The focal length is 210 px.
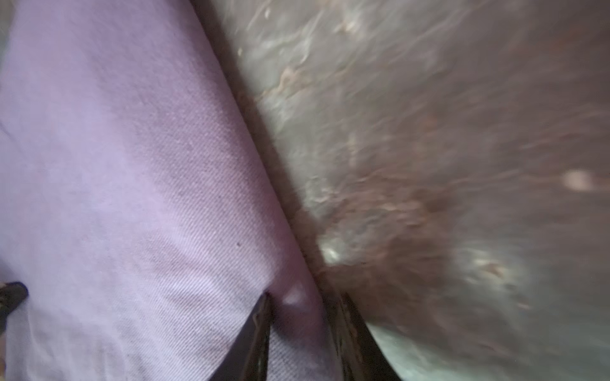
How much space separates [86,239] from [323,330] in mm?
145

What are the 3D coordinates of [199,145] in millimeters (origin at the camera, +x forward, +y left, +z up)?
(95, 45, 17)

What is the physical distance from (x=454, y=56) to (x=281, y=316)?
11.0 centimetres

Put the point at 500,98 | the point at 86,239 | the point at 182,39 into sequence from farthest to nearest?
the point at 86,239, the point at 182,39, the point at 500,98

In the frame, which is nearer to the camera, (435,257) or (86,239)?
(435,257)

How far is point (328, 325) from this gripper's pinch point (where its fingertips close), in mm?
17

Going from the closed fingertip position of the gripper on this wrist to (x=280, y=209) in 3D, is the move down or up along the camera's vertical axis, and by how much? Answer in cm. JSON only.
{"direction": "up", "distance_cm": 4.0}

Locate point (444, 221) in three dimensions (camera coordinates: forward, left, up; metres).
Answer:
(0.075, -0.050, -0.012)

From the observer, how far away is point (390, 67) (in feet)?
0.239

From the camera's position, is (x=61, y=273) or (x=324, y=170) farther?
(x=61, y=273)

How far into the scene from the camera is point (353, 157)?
0.272 feet

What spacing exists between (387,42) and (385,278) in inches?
3.22

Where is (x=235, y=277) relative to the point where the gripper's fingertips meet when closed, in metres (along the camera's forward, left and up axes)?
(0.005, 0.029, 0.010)

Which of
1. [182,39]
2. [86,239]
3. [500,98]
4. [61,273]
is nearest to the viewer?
[500,98]

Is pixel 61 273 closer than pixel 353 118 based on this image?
No

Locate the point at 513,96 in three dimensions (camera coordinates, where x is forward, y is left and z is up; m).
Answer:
(0.062, -0.062, 0.024)

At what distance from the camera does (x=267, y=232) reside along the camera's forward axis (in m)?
0.095

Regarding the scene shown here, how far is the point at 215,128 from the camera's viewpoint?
93mm

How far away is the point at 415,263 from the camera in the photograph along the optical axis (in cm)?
8.1

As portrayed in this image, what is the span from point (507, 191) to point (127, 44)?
151 mm

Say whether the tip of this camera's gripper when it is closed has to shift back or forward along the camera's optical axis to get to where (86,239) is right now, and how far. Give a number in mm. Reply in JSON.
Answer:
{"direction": "forward", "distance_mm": 33}

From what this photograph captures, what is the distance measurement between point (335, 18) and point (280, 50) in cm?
2.3

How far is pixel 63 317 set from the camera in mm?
158

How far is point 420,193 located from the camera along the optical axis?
0.250ft

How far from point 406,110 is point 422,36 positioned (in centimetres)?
2.1

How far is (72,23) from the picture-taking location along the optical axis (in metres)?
0.096

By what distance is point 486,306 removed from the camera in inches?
2.94
